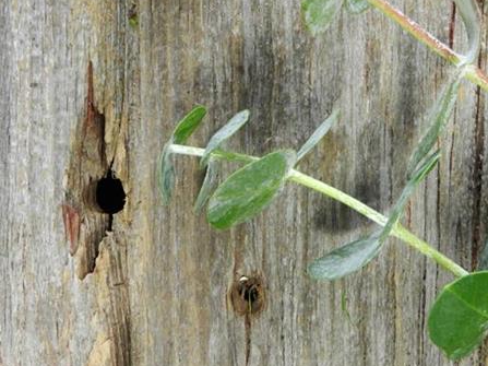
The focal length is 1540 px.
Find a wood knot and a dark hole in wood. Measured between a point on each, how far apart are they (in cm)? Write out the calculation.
Wood knot: pixel (248, 294), depth ≈ 50.5 cm
Dark hole in wood: pixel (110, 193), depth ≈ 50.1 cm
Offset in the image plane ≈ 5.6 cm
Depth offset = 50.5 - 50.1 = 0.4 cm
Distance = √(offset in the image plane² + depth offset²) = √(5.6² + 0.4²) = 5.6 cm
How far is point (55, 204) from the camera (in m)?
0.496
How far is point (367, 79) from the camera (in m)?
0.502
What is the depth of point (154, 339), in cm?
50.3
